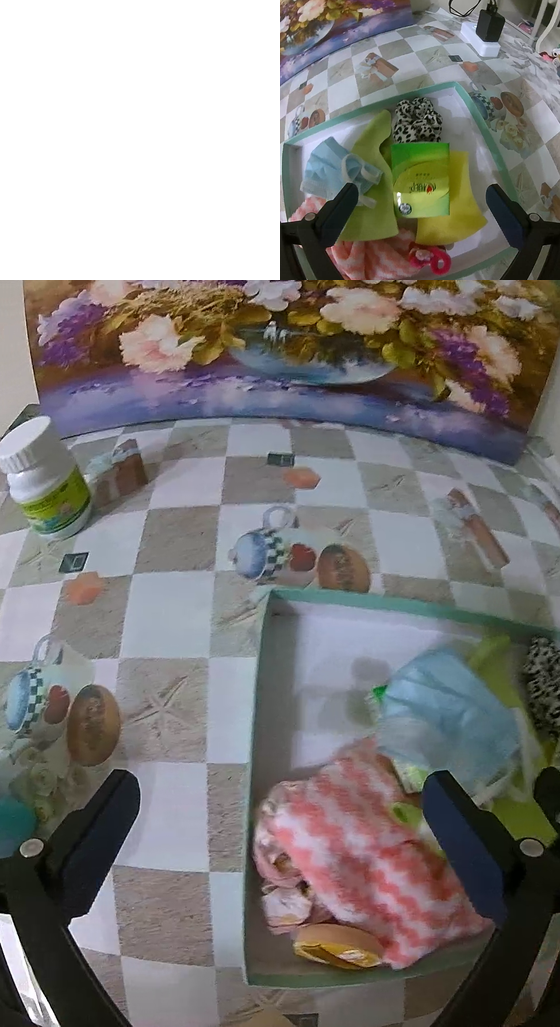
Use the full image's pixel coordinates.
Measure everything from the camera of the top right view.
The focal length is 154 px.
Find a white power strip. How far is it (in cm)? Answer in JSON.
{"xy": [487, 49], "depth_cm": 25.8}
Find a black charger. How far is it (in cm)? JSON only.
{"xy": [488, 24], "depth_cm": 21.1}
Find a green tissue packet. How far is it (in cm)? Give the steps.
Pixel: (421, 180)
Endpoints: (393, 181), (449, 179)
Size in the image = √((449 - 393)² + (181 - 179)²) = 56 px
Real size ≈ 4.5 cm
Depth = focal length × real size / size in the image = 154 × 4.5 / 56 = 12.4 cm
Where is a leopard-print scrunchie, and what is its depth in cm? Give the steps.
Pixel: (418, 120)
Endpoints: (396, 120), (442, 119)
Size in the image = √((442 - 396)² + (120 - 119)²) = 46 px
Real size ≈ 5.6 cm
Depth = focal length × real size / size in the image = 154 × 5.6 / 46 = 18.7 cm
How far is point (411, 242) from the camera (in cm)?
13.4
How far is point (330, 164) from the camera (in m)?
0.13
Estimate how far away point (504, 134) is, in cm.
20.3
